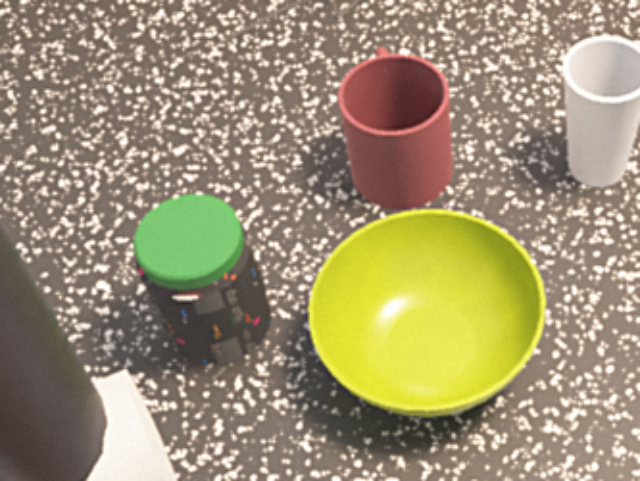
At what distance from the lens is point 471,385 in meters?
0.77

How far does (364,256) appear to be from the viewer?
0.81 metres

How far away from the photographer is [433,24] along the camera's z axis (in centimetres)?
100.4

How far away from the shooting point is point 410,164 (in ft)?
2.75

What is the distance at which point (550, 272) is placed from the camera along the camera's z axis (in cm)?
82.9

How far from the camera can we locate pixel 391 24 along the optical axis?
101.0cm

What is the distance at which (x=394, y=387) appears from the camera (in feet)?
2.57

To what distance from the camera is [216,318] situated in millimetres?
767
